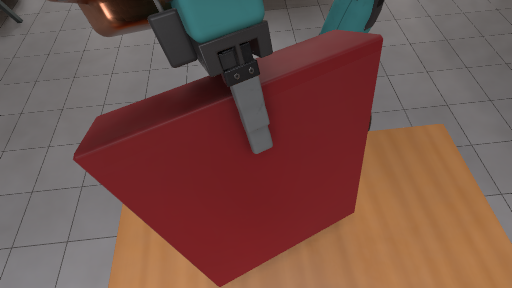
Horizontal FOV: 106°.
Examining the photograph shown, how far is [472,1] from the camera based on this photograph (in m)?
1.765

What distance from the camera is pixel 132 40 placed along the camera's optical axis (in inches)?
67.14

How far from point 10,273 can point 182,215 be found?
1.549m

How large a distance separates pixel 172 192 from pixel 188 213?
37mm

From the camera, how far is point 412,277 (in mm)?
369

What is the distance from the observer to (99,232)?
1.075 meters

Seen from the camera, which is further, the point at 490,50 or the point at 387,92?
the point at 490,50

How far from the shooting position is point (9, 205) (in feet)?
3.780

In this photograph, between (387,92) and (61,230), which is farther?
(387,92)

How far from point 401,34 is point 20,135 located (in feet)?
9.744

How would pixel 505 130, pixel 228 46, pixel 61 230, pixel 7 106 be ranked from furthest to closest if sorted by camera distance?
1. pixel 7 106
2. pixel 505 130
3. pixel 61 230
4. pixel 228 46

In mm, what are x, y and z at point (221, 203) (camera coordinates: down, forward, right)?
(68, 222, -39)

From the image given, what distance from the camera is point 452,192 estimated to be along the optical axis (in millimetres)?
430

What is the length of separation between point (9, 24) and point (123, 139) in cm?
303.8

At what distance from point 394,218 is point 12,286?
5.633 feet

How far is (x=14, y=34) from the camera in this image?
5.883 feet

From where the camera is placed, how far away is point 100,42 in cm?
170.9

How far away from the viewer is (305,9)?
179.9cm

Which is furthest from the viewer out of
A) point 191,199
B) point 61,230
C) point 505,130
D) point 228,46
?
point 505,130

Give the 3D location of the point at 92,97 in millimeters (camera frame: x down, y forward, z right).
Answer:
(-348, 1462, -1223)

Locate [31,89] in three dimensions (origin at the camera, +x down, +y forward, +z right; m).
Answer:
(-0.422, 1.514, -1.740)

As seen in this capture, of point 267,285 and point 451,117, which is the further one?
point 451,117

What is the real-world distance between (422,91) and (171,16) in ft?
5.843
